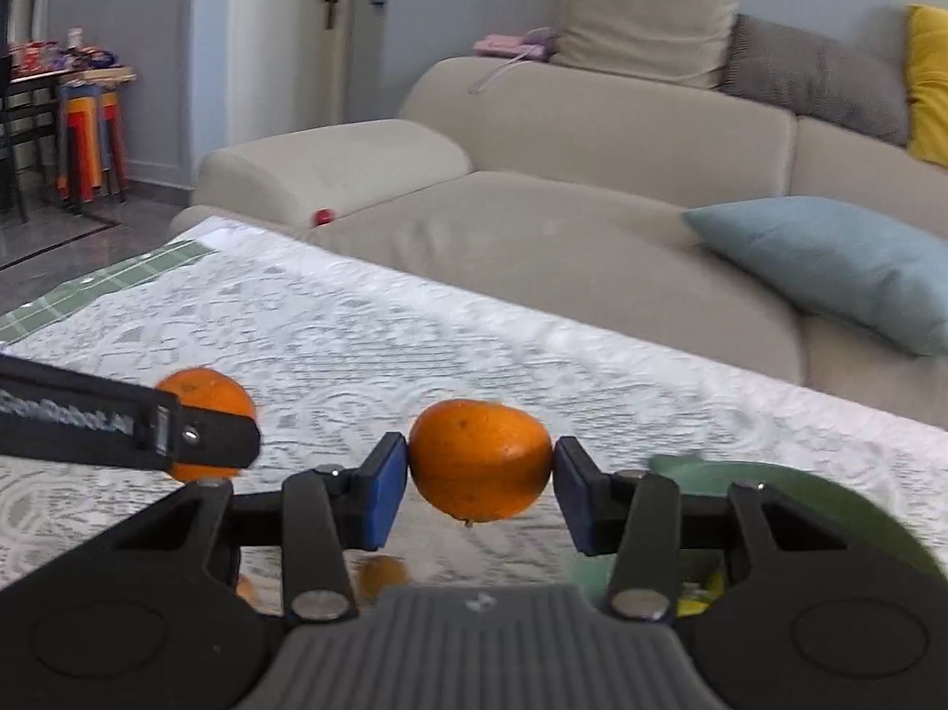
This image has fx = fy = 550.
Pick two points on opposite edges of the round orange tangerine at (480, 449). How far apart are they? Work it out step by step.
True span ≈ 3.3 cm
Opposite edges: (480, 400), (480, 523)
Apparent span = 523 - 400 = 123 px
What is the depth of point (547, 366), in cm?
48.0
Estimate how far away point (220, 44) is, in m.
2.014
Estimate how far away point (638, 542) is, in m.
0.071
